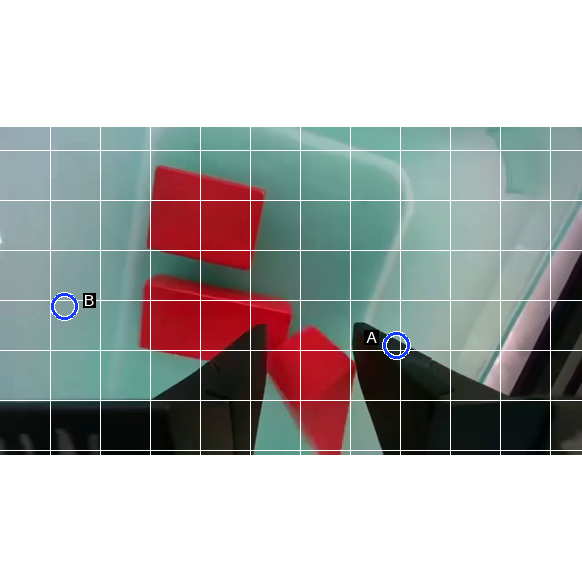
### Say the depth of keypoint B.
13.9 cm.

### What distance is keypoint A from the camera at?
8.5 cm.

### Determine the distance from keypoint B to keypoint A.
14.9 cm.

